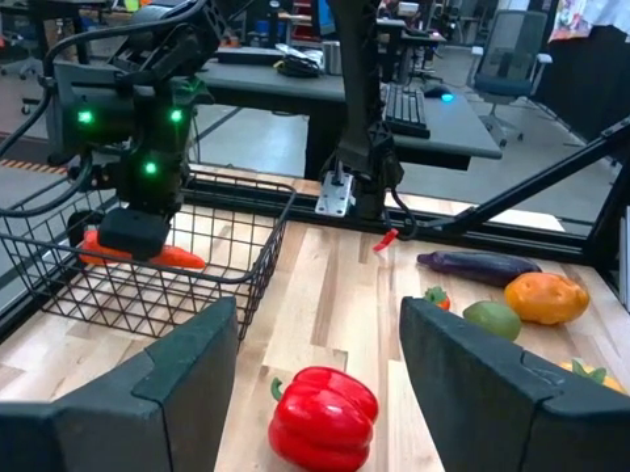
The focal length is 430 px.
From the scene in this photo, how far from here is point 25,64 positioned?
16.533ft

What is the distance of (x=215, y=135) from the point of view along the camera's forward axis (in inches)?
141.89

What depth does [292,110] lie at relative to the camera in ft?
3.272

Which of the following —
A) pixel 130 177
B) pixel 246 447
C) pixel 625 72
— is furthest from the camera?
pixel 625 72

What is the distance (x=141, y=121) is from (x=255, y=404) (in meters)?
0.290

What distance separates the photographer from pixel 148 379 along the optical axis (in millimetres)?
62

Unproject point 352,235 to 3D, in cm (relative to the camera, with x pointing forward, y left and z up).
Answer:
(70.7, -6.0, 0.1)

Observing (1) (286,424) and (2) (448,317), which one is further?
(1) (286,424)

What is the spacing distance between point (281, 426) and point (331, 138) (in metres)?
0.785

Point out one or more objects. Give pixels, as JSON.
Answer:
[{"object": "basket", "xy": [188, 281]}, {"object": "carrot", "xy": [175, 257]}]

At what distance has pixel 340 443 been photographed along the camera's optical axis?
0.319 m

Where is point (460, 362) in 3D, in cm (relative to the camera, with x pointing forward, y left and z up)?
(7.7, -2.6, -2.2)

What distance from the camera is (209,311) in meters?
0.094

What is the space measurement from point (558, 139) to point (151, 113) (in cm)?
497.1

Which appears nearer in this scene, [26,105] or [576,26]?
[26,105]

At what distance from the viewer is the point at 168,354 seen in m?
0.071

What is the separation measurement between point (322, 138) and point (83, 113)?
2.353 feet

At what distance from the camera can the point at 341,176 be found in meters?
0.819
